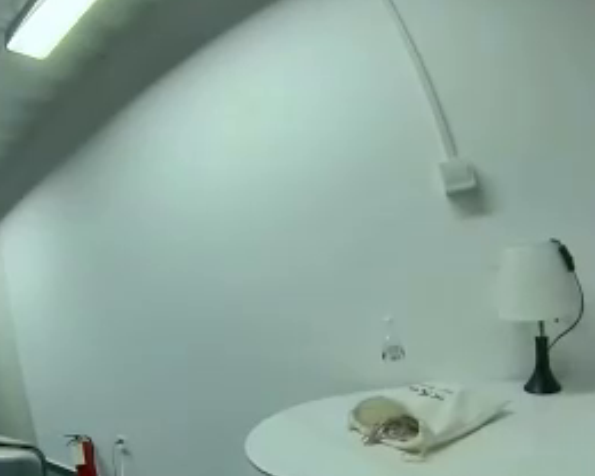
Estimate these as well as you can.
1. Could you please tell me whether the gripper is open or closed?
I'm afraid no gripper can be clearly seen in this photo, so I can't tell.
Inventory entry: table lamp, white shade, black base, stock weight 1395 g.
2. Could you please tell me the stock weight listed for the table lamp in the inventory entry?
The listed stock weight is 1395 g.
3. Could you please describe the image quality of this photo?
Slightly blurry, with a greenish tint.
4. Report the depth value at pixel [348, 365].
1.12 m
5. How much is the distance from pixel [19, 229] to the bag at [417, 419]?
2.65 m
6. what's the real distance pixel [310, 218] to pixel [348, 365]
0.50 m
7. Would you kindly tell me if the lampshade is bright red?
No, it's white.
